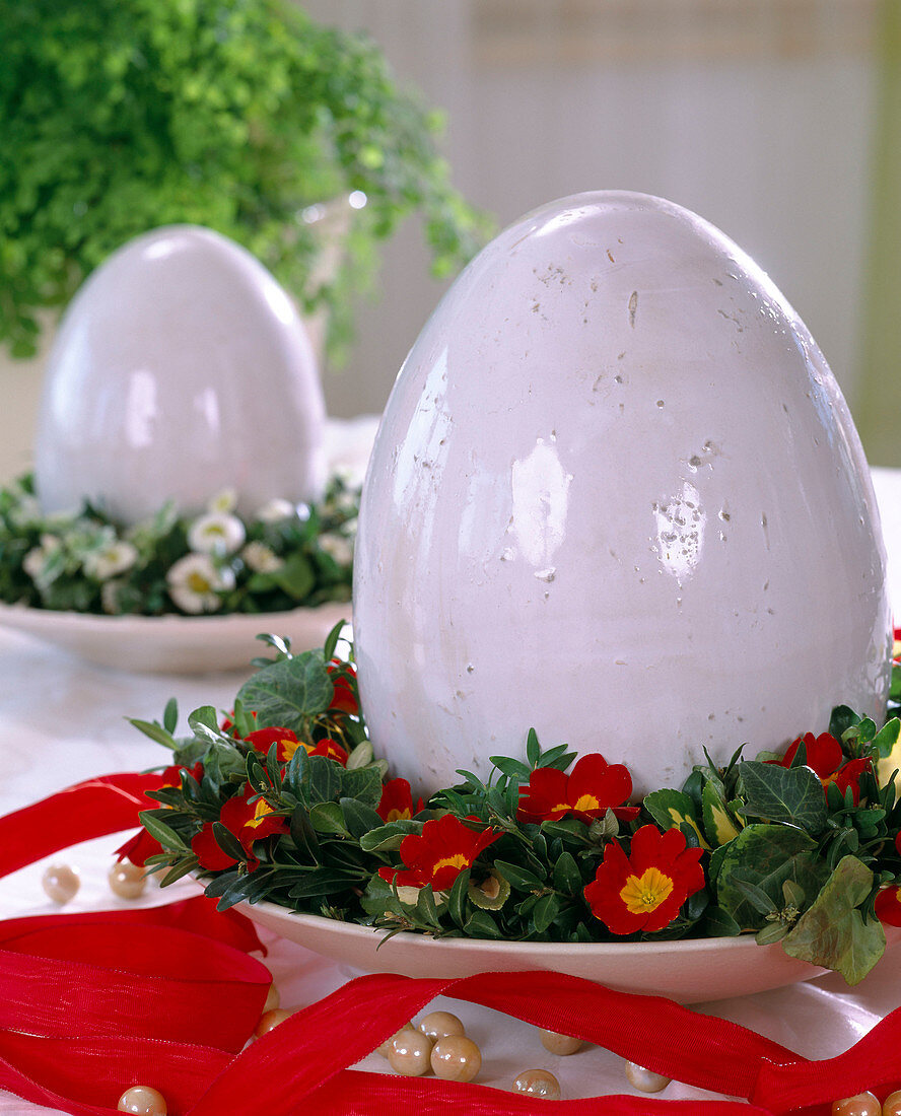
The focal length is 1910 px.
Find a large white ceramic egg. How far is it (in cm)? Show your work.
Location: (613, 509)
Edges: (581, 750), (653, 201)
Size in the image = √((653 − 581)² + (750 − 201)²) = 554 px
Actual size ≈ 18.2 cm
Distance from the camera = focal length × actual size ÷ size in the image = 1910 × 18.2 ÷ 554 = 62.7 cm
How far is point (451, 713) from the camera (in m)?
0.65
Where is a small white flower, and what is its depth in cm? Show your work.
Location: (198, 583)
Edges: (166, 581), (233, 586)
Size in the image = √((233 − 166)² + (586 − 581)²) = 67 px
Actual size ≈ 3.3 cm
Distance from the camera = focal length × actual size ÷ size in the image = 1910 × 3.3 ÷ 67 = 94.1 cm
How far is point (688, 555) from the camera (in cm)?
61.4
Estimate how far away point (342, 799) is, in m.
0.61
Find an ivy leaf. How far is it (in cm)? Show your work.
Location: (840, 925)
Edges: (831, 968), (853, 856)
Size in the image = √((853 − 831)² + (968 − 856)²) = 114 px
Actual size ≈ 3.4 cm
Distance from the camera = focal length × actual size ÷ size in the image = 1910 × 3.4 ÷ 114 = 57.0 cm
